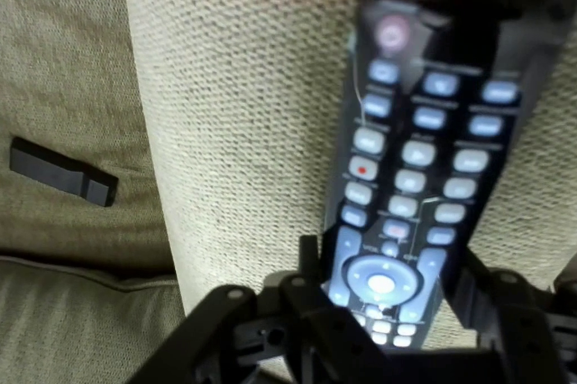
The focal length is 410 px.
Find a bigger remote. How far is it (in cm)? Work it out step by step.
Position in the image: (409, 180)
Edge pixels: (341, 109), (496, 182)
Size in the image = √((496 - 341)² + (182 - 109)²) = 171 px
Real size ≈ 4.9 cm
Distance = focal length · real size / size in the image = 410 · 4.9 / 171 = 11.7 cm
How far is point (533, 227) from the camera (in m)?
0.171
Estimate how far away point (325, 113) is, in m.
0.147
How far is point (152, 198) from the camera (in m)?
0.528
